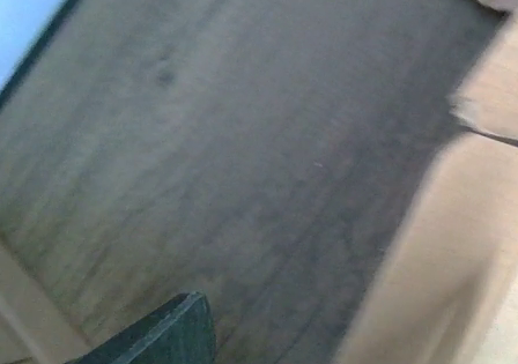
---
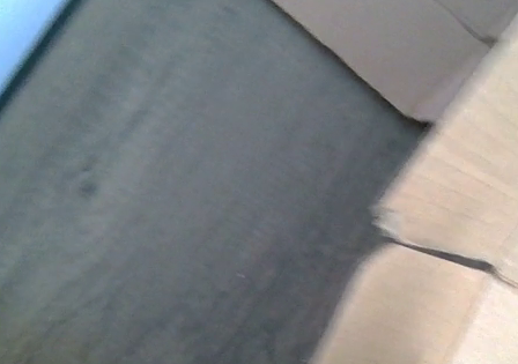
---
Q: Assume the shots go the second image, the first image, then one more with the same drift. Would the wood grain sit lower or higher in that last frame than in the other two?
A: Higher
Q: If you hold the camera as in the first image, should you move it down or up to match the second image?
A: Up
